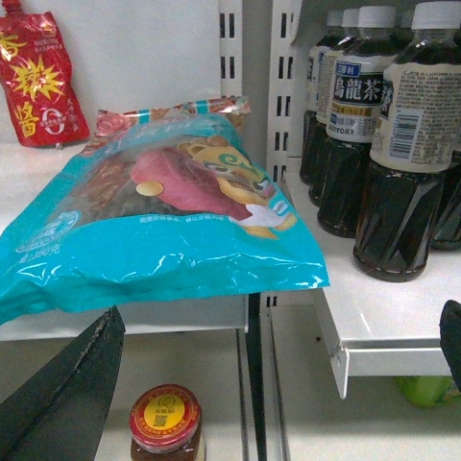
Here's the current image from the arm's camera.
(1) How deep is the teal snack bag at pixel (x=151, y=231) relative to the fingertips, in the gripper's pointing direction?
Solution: 12.9 cm
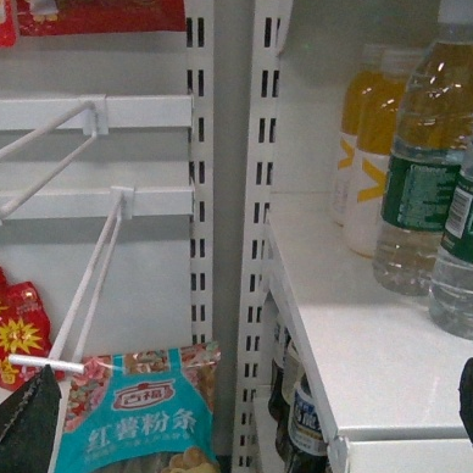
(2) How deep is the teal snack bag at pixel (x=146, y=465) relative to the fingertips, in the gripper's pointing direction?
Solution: 25.7 cm
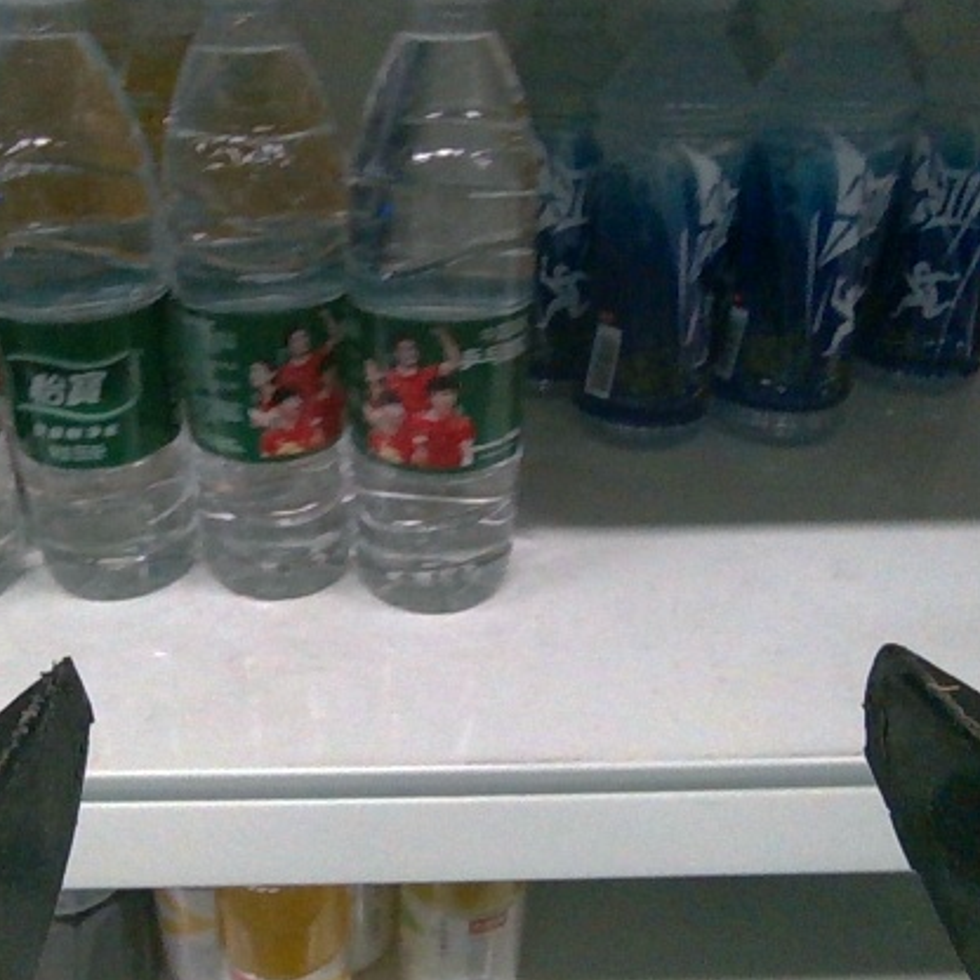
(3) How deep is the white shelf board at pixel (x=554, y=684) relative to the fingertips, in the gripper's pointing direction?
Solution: 17.1 cm
